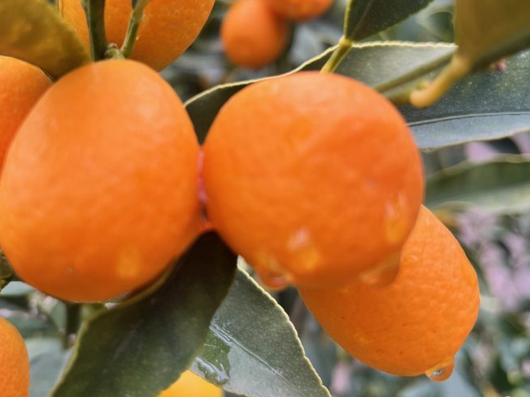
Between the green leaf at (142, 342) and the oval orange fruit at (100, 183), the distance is 3.8 centimetres.
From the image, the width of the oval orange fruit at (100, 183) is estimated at 2.8 centimetres.
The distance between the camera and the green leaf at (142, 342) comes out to 16.6 centimetres.
